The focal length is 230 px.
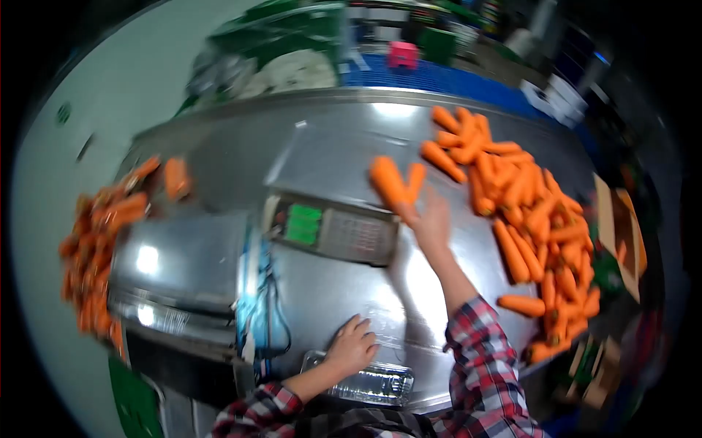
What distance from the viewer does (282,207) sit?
1.736 ft

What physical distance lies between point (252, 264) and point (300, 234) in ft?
0.493

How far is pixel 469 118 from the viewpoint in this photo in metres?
0.752

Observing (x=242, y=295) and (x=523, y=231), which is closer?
(x=242, y=295)

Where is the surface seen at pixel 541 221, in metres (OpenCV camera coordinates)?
(0.570, 0.005, 0.515)

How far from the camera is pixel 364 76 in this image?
6.486ft

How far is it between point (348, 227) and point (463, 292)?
0.287 meters

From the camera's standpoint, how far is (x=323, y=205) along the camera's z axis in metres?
0.516

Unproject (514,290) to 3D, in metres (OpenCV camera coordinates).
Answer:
(0.464, 0.206, 0.511)

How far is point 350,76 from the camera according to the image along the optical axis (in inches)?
71.53

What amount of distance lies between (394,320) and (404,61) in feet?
8.341

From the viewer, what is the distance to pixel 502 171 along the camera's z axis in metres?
0.607

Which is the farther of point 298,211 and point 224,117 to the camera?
point 224,117

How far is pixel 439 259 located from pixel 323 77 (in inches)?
68.01

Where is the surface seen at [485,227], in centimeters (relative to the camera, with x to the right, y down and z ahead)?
(39.9, 2.5, 61.2)

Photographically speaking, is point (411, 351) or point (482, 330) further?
point (411, 351)

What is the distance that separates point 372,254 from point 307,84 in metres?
1.518

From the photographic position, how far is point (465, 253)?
0.649 meters

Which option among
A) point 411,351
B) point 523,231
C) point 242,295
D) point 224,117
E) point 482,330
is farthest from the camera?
point 224,117

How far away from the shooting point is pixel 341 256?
20.95 inches

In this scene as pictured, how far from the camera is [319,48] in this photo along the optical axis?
1.543 metres

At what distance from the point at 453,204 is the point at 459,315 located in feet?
1.432

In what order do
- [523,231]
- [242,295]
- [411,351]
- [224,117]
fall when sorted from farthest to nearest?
[224,117] → [523,231] → [411,351] → [242,295]
